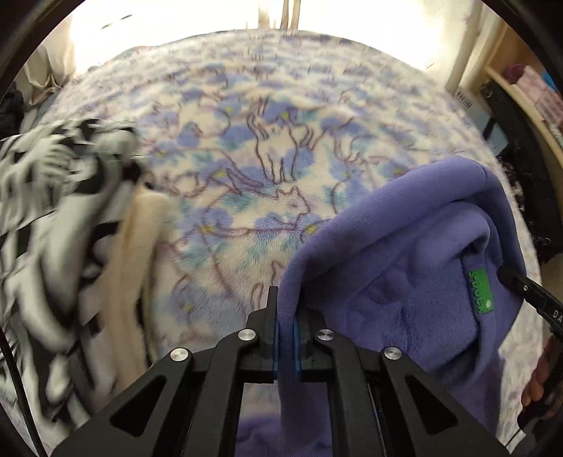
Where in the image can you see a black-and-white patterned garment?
[59,225]

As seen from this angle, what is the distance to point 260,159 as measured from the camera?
9.04 inches

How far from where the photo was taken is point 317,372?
6.4 cm

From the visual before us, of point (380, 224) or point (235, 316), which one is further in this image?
point (235, 316)

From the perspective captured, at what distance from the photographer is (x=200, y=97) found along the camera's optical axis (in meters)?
0.262

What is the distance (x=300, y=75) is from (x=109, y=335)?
0.437 m

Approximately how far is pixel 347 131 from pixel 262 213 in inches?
6.67

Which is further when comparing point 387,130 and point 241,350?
point 387,130

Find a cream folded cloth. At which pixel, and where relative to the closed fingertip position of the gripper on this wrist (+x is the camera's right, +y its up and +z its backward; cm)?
[137,274], offset (-11.6, 0.5, -1.8)

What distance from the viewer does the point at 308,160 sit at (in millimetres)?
237

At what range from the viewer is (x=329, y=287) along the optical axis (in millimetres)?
116

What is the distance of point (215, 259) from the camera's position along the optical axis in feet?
0.617

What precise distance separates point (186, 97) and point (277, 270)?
0.969 ft

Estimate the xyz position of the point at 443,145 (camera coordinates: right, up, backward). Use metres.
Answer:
(0.299, 0.171, -0.286)

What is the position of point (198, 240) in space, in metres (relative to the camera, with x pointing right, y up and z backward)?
(-0.076, -0.002, -0.193)

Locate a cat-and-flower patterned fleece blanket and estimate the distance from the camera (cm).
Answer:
(274,140), 24.1 cm

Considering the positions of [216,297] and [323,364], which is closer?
[323,364]

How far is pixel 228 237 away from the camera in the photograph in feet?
0.645

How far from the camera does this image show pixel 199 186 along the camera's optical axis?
21.2cm

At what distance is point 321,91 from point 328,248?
0.315 m

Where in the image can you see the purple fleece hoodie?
(404, 281)
